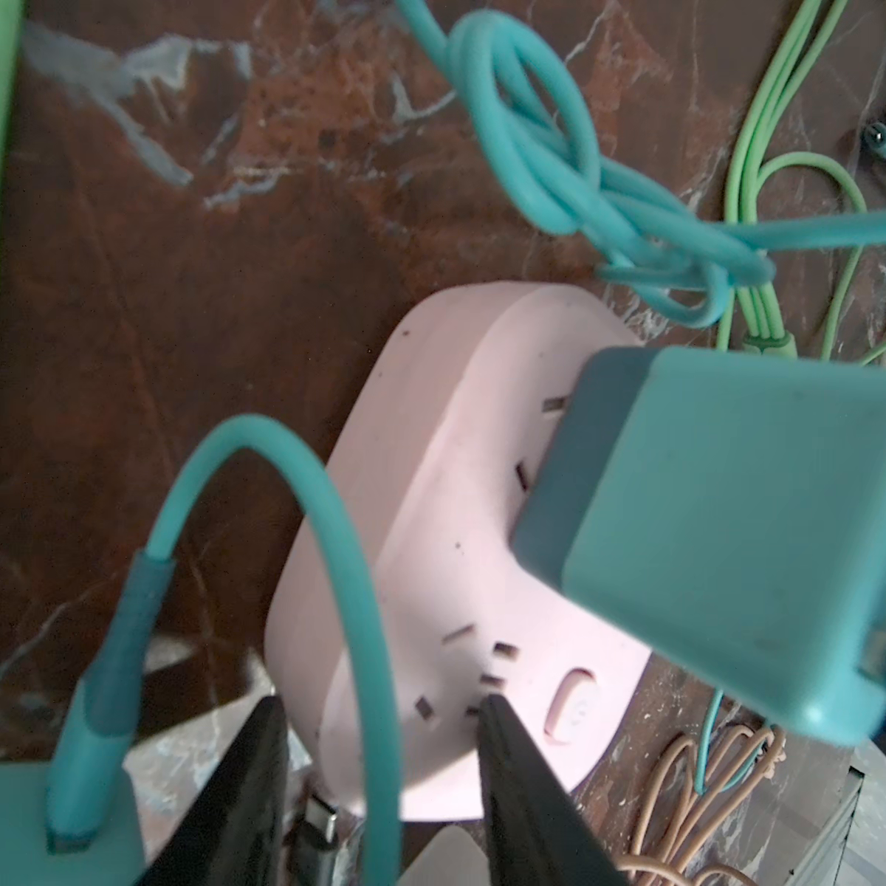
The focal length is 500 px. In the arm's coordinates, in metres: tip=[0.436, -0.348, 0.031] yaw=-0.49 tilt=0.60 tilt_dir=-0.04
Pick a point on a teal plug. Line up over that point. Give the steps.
Teal plug: pixel (99, 730)
Spot straight below the gripper: (378, 728)
Offset right in the image ≈ -0.044 m
Offset up in the image ≈ 0.017 m
Image right, in the arm's axes = (cos(yaw), sin(yaw)) = (cos(-0.49), sin(-0.49)) = (0.882, -0.471)
Image up, in the arm's axes = (-sin(yaw), cos(yaw)) = (0.471, 0.882)
Move = offset right × image right + offset up × image up = -0.044 × (0.882, -0.471) + 0.017 × (0.471, 0.882) = (-0.031, 0.036) m
Target = tip + move = (0.436, -0.348) + (-0.031, 0.036) = (0.405, -0.312) m
Distance to move = √((-0.031)² + 0.036²) = 0.048 m
Lined up before the move (within 0.02 m)? 0.048 ≥ 0.02, so no
